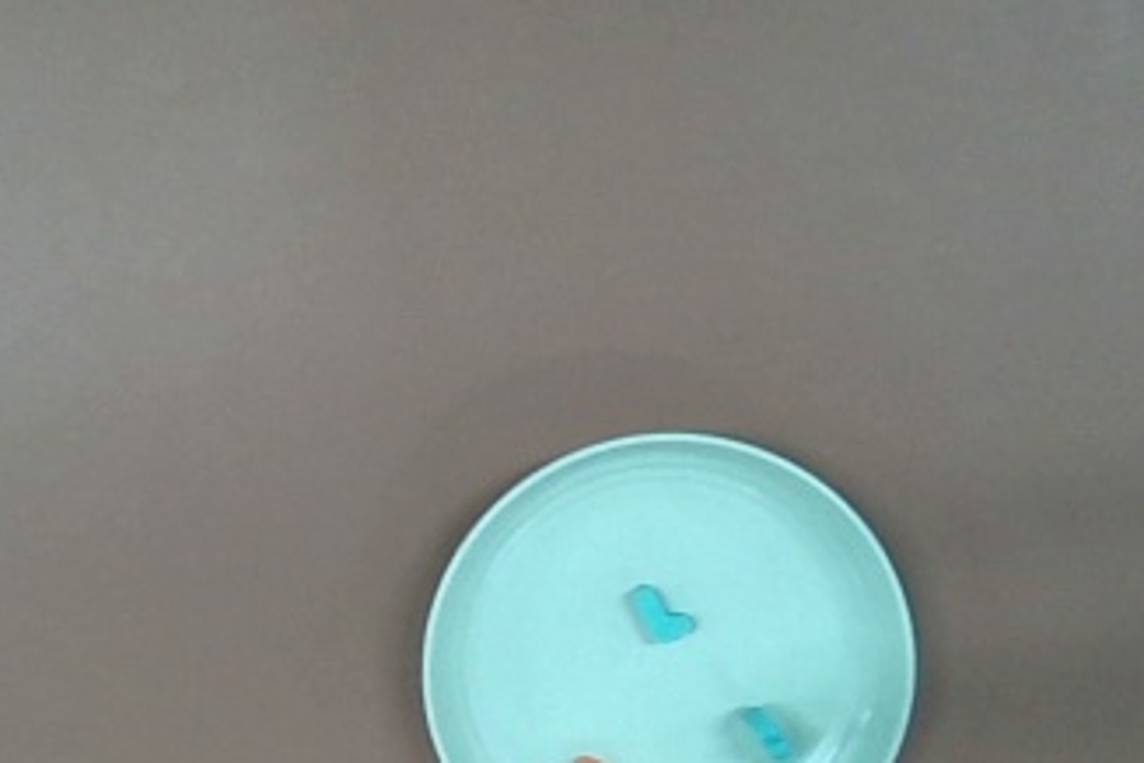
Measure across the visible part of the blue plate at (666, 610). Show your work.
True size ≈ 19.8 cm
Edge pixels: (425, 668), (914, 668)
Size in the image = 914 - 425 = 489 px
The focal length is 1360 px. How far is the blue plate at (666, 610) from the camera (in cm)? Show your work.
Depth = focal length * true size / size in the image = 1360 * 19.8 / 489 = 55.1 cm
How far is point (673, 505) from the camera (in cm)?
55.7
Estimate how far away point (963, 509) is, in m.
0.550
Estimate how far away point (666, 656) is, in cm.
57.1
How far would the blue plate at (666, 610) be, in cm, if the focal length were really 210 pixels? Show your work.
Depth = focal length * true size / size in the image = 210 * 19.8 / 489 = 8.5 cm
